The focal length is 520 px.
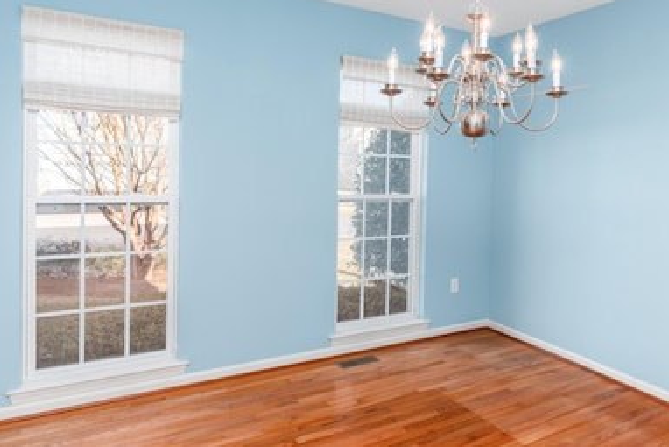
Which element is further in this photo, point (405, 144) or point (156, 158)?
point (405, 144)

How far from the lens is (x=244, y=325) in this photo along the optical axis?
368 cm

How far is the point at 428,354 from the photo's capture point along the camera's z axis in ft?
13.0

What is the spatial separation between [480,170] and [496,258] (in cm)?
78

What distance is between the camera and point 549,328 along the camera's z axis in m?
3.92

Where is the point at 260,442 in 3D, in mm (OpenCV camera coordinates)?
(-347, 1096, 2844)

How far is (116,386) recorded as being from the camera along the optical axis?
11.2 ft

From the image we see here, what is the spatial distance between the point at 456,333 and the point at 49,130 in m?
3.24

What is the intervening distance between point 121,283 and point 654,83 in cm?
353

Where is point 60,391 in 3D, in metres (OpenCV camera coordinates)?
(-1.48, 0.92, 3.29)

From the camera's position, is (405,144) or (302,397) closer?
(302,397)

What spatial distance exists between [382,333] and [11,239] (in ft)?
8.02

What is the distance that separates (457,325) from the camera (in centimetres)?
445

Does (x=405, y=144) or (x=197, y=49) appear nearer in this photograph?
(x=197, y=49)

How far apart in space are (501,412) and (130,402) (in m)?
2.17

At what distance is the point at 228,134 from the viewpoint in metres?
3.48

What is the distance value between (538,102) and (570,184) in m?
0.73

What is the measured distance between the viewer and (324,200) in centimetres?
381

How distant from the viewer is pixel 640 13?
304 cm

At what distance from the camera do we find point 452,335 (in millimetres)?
4383

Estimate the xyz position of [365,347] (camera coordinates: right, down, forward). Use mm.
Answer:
(261, 934, 4070)
